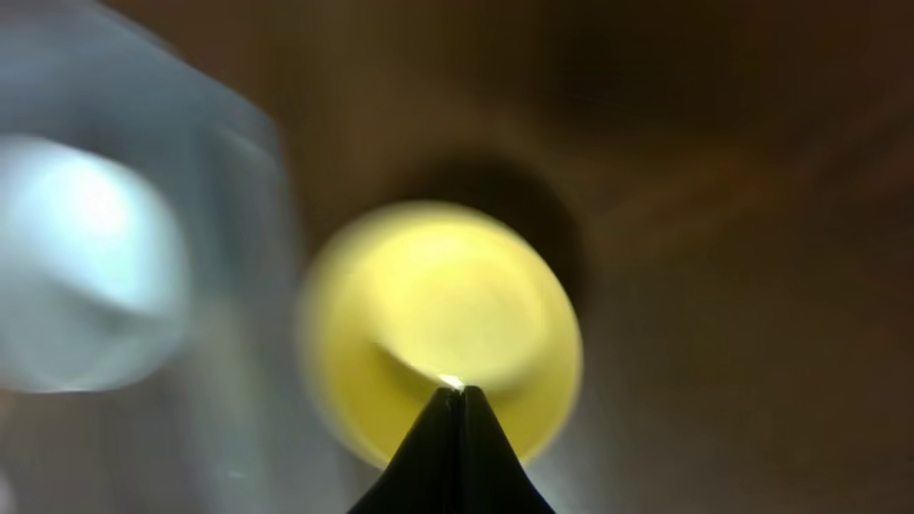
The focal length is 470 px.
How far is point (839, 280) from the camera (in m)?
0.225
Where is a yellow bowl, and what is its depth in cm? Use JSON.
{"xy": [436, 306], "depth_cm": 26.6}
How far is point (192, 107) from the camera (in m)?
0.304
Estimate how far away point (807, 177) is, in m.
0.228
